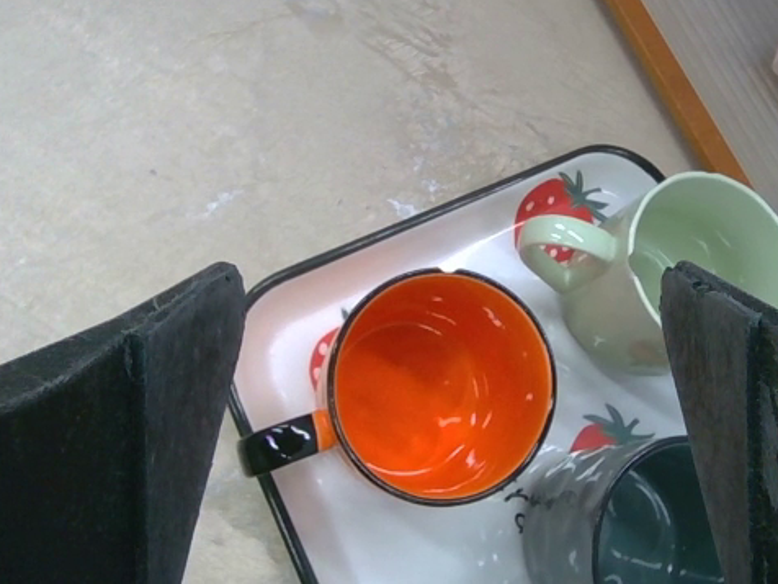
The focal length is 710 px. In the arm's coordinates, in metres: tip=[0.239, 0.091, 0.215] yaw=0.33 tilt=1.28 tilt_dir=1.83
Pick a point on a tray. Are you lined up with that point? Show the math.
Tray: at (366, 539)
Where the gripper would land, going straight down: (346, 389)
Offset right in the picture ≈ 0.014 m
Offset up in the picture ≈ -0.065 m
Picture right, in the arm's axes = (cos(yaw), sin(yaw)) = (cos(0.33), sin(0.33)) = (0.946, 0.324)
Picture up, in the arm's axes = (-sin(yaw), cos(yaw)) = (-0.324, 0.946)
Move = offset right × picture right + offset up × picture up = 0.014 × (0.946, 0.324) + (-0.065) × (-0.324, 0.946) = (0.034, -0.057) m
Goal = tip + move = (0.239, 0.091) + (0.034, -0.057) = (0.273, 0.034) m
Length of the move = √(0.034² + (-0.057)²) = 0.066 m
Lined up (within 0.02 m)? 0.066 ≥ 0.02, so no
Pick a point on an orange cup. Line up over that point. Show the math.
Orange cup: at (438, 386)
Where the gripper would land, going straight down: (346, 389)
Offset right in the picture ≈ 0.044 m
Offset up in the picture ≈ 0.003 m
Picture right, in the arm's axes = (cos(yaw), sin(yaw)) = (cos(0.33), sin(0.33)) = (0.946, 0.324)
Picture up, in the arm's axes = (-sin(yaw), cos(yaw)) = (-0.324, 0.946)
Move = offset right × picture right + offset up × picture up = 0.044 × (0.946, 0.324) + 0.003 × (-0.324, 0.946) = (0.041, 0.017) m
Goal = tip + move = (0.239, 0.091) + (0.041, 0.017) = (0.280, 0.108) m
Length of the move = √(0.041² + 0.017²) = 0.044 m
Lined up before the move (within 0.02 m)? 0.044 ≥ 0.02, so no
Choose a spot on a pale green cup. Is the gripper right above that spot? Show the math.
Pale green cup: at (703, 223)
Where the gripper would land, going straight down: (346, 389)
Offset right in the picture ≈ 0.166 m
Offset up in the picture ≈ 0.080 m
Picture right, in the arm's axes = (cos(yaw), sin(yaw)) = (cos(0.33), sin(0.33)) = (0.946, 0.324)
Picture up, in the arm's axes = (-sin(yaw), cos(yaw)) = (-0.324, 0.946)
Move = offset right × picture right + offset up × picture up = 0.166 × (0.946, 0.324) + 0.080 × (-0.324, 0.946) = (0.131, 0.129) m
Goal = tip + move = (0.239, 0.091) + (0.131, 0.129) = (0.370, 0.220) m
Length of the move = √(0.131² + 0.129²) = 0.184 m
Lined up (within 0.02 m)? 0.184 ≥ 0.02, so no
